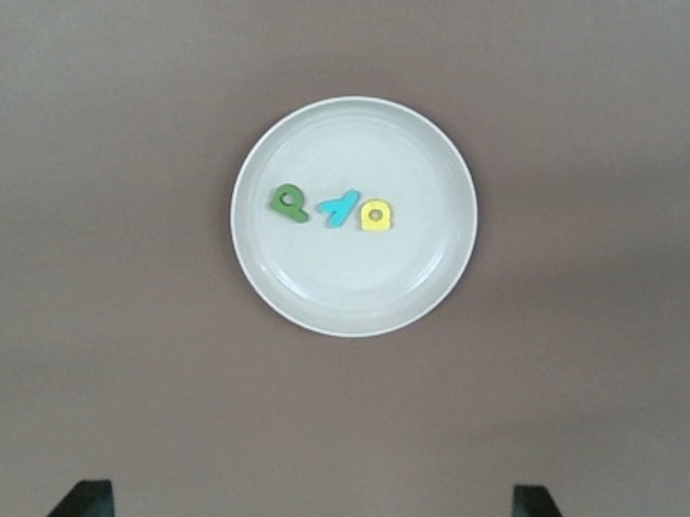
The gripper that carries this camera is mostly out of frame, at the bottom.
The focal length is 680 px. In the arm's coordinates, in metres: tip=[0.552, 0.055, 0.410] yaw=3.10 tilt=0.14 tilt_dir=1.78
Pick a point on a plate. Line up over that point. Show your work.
Plate: pixel (353, 199)
Where the gripper would land: (328, 205)
Offset right in the picture ≈ 0.021 m
Offset up in the picture ≈ 0.004 m
Picture right, in the arm's axes = (cos(yaw), sin(yaw)) = (cos(3.10), sin(3.10)) = (-0.999, 0.042)
Picture up, in the arm's axes = (-sin(yaw), cos(yaw)) = (-0.042, -0.999)
Move = offset right · picture right + offset up · picture up = 0.021 · (-0.999, 0.042) + 0.004 · (-0.042, -0.999) = (-0.021, -0.003) m
Goal = tip + move = (0.552, 0.055) + (-0.021, -0.003) = (0.531, 0.052) m
Distance to move = √((-0.021)² + (-0.003)²) = 0.021 m
Lined up before moving (within 0.02 m)? 0.021 ≥ 0.02, so no
